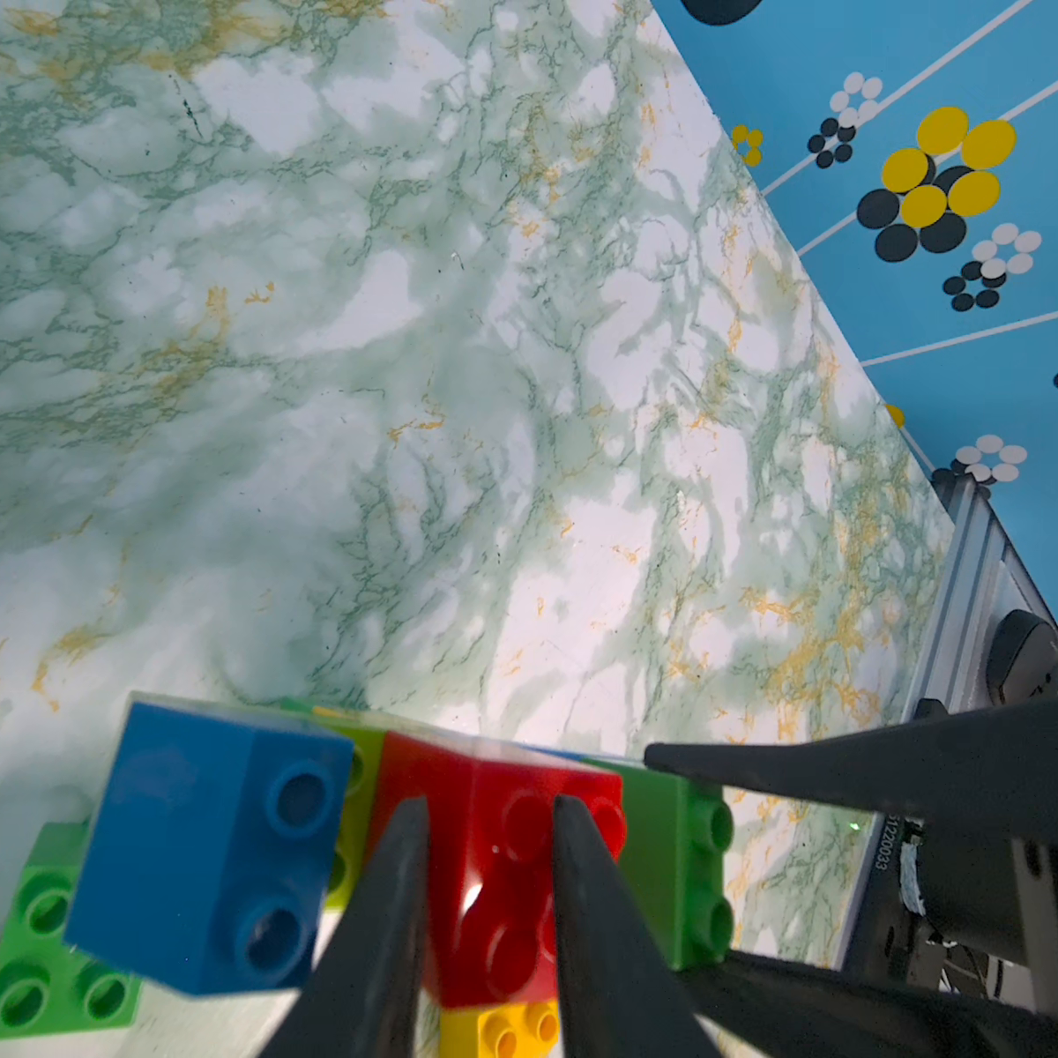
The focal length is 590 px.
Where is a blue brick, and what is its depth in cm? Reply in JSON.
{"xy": [198, 897], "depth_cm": 7.9}
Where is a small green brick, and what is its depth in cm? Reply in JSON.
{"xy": [674, 813], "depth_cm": 11.9}
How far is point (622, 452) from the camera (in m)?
0.305
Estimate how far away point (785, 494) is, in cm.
37.0
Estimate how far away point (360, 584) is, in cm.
22.3
